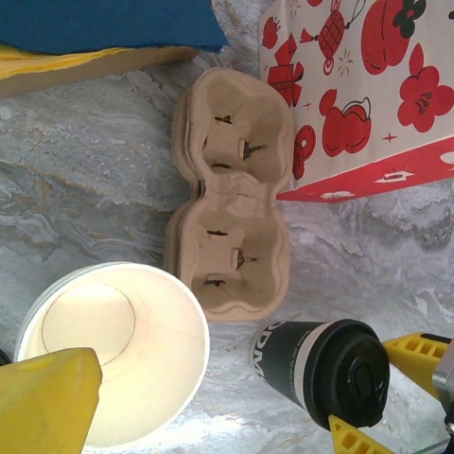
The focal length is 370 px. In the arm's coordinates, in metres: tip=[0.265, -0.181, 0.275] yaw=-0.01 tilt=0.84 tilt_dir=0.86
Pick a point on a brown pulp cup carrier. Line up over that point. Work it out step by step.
Brown pulp cup carrier: pixel (228, 241)
Spot straight below the gripper: (108, 313)
Offset right in the picture ≈ 0.104 m
Offset up in the picture ≈ 0.063 m
Picture right, in the arm's axes = (cos(yaw), sin(yaw)) = (cos(-0.01), sin(-0.01)) = (1.000, -0.010)
Picture up, in the arm's axes = (-sin(yaw), cos(yaw)) = (0.010, 1.000)
Move = offset right · picture right + offset up · picture up = 0.104 · (1.000, -0.010) + 0.063 · (0.010, 1.000) = (0.105, 0.062) m
Goal = tip + move = (0.265, -0.181) + (0.105, 0.062) = (0.370, -0.119) m
Distance to move = √(0.105² + 0.062²) = 0.122 m
Lined up before moving (within 0.02 m)? 0.122 ≥ 0.02, so no
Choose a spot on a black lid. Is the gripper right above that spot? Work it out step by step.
Black lid: pixel (352, 373)
Spot straight below the gripper: (108, 313)
Offset right in the picture ≈ 0.162 m
Offset up in the picture ≈ -0.046 m
Picture right, in the arm's axes = (cos(yaw), sin(yaw)) = (cos(-0.01), sin(-0.01)) = (1.000, -0.010)
Picture up, in the arm's axes = (-sin(yaw), cos(yaw)) = (0.010, 1.000)
Move = offset right · picture right + offset up · picture up = 0.162 · (1.000, -0.010) + (-0.046) · (0.010, 1.000) = (0.162, -0.048) m
Goal = tip + move = (0.265, -0.181) + (0.162, -0.048) = (0.427, -0.229) m
Distance to move = √(0.162² + (-0.048)²) = 0.169 m
Lined up (within 0.02 m)? 0.169 ≥ 0.02, so no
